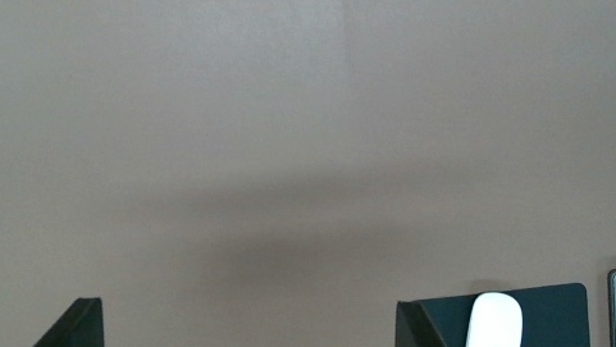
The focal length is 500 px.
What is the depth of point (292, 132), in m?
0.564
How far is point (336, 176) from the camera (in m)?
0.568
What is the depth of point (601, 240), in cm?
56.7
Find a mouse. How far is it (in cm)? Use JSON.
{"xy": [496, 324], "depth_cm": 56.1}
